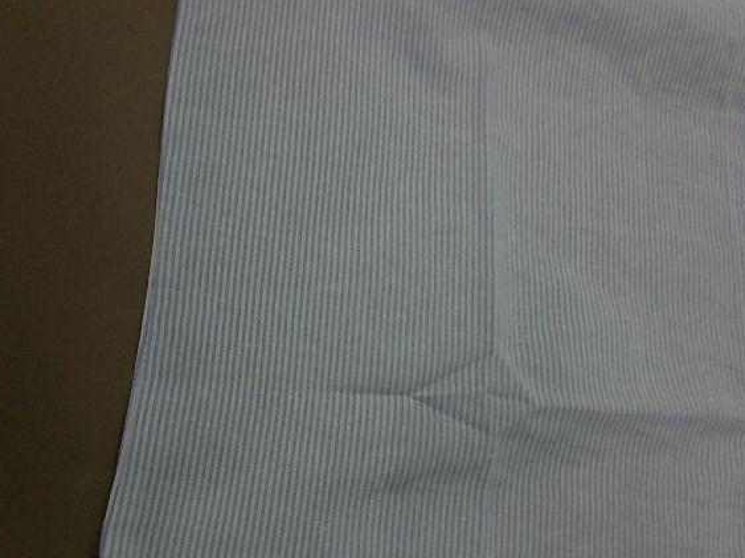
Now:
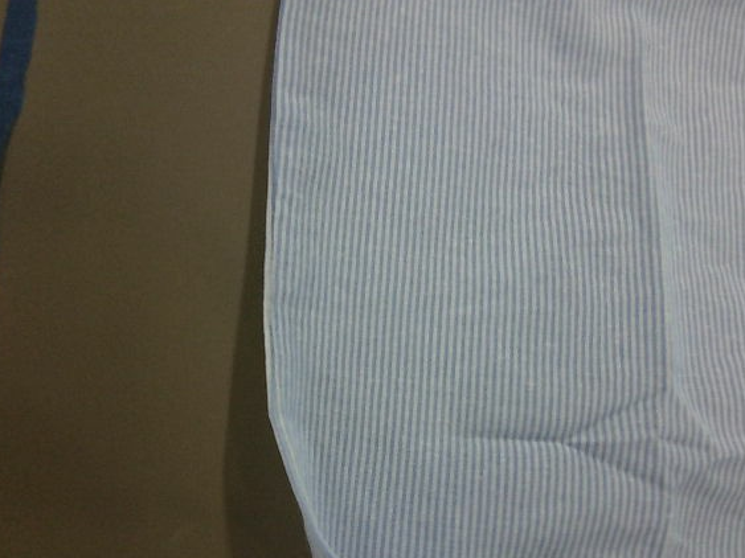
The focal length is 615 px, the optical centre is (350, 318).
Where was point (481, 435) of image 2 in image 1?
[340, 390]
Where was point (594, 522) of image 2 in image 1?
[431, 461]
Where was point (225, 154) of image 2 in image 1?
[123, 156]
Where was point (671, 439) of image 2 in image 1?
[496, 393]
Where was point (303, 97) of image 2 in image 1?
[192, 108]
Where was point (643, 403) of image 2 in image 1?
[475, 364]
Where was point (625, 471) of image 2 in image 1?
[458, 419]
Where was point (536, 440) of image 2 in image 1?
[386, 394]
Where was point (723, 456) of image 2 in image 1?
[540, 407]
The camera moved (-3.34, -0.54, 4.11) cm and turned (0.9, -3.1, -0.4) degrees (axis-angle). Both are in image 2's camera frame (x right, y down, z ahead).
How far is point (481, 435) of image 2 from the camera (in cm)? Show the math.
Same point in image 1: (340, 390)
Lens distortion: small
With the camera's turn undone = (340, 390) rotated by (-0.9, 3.1, 0.4) degrees = (373, 400)
Shift in x = 373 - 481 = -108 px
Pixels from centre = 373 - 350 = 23 px
Depth = (focal length * move right - pixels from centre * move ahead) / shift = (615 * (-3.34) - 23 * 4.11) / (-108) = (-2054.1 - 94.53) / (-108) = -2148.63 / (-108) = 19.9 cm
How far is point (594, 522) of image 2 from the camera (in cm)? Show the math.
Same point in image 1: (431, 461)
Lens distortion: small
With the camera's turn undone = (431, 461) rotated by (-0.9, 3.1, 0.4) degrees = (464, 473)
Shift in x = 464 - 594 = -130 px
Pixels from centre = 464 - 350 = 114 px
Depth = (focal length * move right - pixels from centre * move ahead) / shift = (615 * (-3.34) - 114 * 4.11) / (-130) = (-2054.1 - 468.54) / (-130) = -2522.64 / (-130) = 19.4 cm
